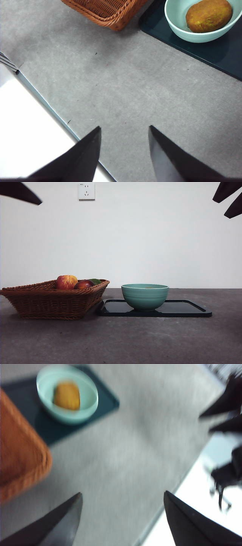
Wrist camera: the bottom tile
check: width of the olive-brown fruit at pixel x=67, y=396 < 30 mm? No.
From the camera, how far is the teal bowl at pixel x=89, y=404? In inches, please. The depth of the teal bowl at pixel x=89, y=404 is 15.5 in.
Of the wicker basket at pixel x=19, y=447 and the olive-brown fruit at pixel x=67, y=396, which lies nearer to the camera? Of the wicker basket at pixel x=19, y=447 and the olive-brown fruit at pixel x=67, y=396, the camera is closer to the wicker basket.
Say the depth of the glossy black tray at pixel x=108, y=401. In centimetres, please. The glossy black tray at pixel x=108, y=401 sits 46.4 cm from the camera.
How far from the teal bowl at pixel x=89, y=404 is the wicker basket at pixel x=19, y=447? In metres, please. The direct distance between the wicker basket at pixel x=19, y=447 and the teal bowl at pixel x=89, y=404 works out to 0.175 m.
